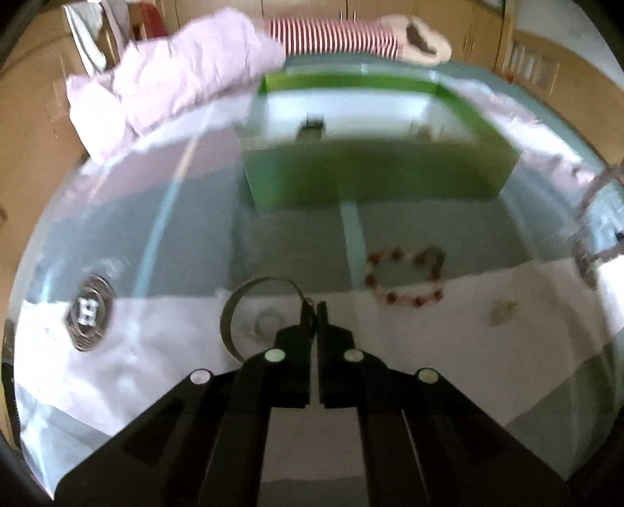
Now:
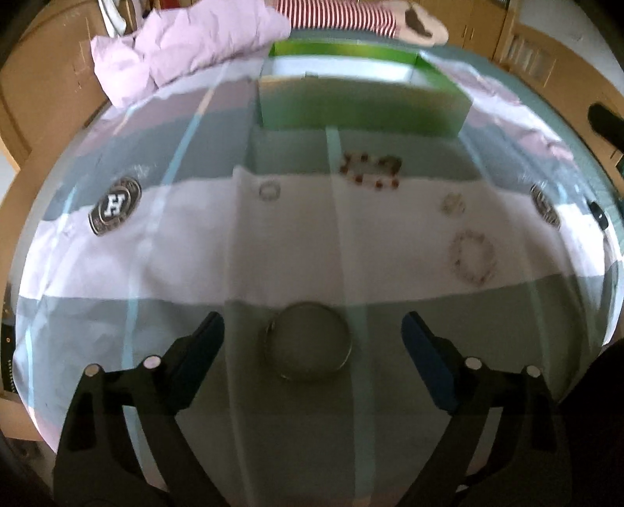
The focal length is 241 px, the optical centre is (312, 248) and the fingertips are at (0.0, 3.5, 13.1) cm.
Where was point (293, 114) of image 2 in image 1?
[295, 190]
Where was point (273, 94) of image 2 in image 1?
[264, 166]
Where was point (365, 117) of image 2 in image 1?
[392, 186]
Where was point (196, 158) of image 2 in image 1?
[170, 260]
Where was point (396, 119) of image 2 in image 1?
[431, 186]
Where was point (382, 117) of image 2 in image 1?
[414, 185]
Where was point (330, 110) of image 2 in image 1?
[344, 179]
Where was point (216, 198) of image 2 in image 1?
[199, 332]
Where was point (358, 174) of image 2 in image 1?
[390, 290]
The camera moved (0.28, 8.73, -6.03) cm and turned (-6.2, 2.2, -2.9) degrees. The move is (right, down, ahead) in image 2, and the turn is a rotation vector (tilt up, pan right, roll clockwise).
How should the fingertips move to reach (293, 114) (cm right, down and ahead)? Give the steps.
Same point in image 1: (295, 190)
Lens distortion: too large to triangulate
Depth by eye ≈ 25.2 cm
Right of the camera ≈ -2.1 cm
Down from the camera ≈ -15.7 cm
Offset = (right, down, depth) - fingertips = (-2.1, -15.7, 25.2) - (0.0, 3.5, 13.1) = (-2.1, -19.2, 12.1) cm
Between the fingers? no
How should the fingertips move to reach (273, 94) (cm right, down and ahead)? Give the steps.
Same point in image 1: (264, 166)
Lens distortion: too large to triangulate
Depth by eye ≈ 22.5 cm
Right of the camera ≈ -4.3 cm
Down from the camera ≈ -17.0 cm
Offset = (right, down, depth) - fingertips = (-4.3, -17.0, 22.5) - (0.0, 3.5, 13.1) = (-4.3, -20.5, 9.4) cm
Between the fingers? no
